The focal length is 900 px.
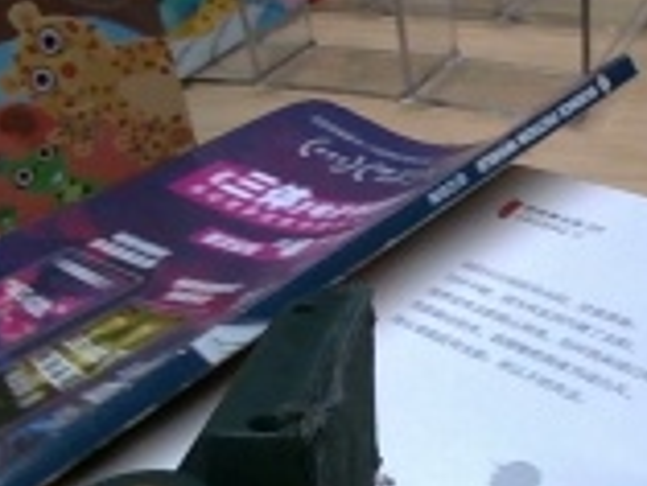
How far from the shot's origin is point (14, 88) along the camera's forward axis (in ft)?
1.119

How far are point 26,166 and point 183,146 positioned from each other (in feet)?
0.200

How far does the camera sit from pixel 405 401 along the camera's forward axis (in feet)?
0.611

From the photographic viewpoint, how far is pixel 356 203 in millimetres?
320

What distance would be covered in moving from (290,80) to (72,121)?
0.121 m

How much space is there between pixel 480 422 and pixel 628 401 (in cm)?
3.0

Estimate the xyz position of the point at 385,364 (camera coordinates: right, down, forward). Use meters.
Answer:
(0.014, 0.027, 0.198)

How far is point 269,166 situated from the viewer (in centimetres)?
35.8

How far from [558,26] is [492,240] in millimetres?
255

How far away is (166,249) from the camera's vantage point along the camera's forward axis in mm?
313

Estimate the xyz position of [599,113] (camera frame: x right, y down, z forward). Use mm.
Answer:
(115, -54, 364)

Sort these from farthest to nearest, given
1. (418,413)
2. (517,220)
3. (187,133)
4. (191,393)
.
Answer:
1. (187,133)
2. (517,220)
3. (191,393)
4. (418,413)

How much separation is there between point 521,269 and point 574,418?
0.176ft

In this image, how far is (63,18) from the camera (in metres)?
0.344

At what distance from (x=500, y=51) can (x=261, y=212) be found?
0.168 meters

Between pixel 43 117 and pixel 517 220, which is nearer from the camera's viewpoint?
pixel 517 220

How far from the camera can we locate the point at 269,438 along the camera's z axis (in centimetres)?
7.3

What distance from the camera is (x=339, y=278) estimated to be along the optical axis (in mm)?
229

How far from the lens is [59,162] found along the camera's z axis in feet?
1.167

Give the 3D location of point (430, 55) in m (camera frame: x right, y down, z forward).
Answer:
(0.049, -0.083, 0.404)

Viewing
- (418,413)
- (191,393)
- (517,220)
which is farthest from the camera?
(517,220)

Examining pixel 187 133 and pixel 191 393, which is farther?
pixel 187 133
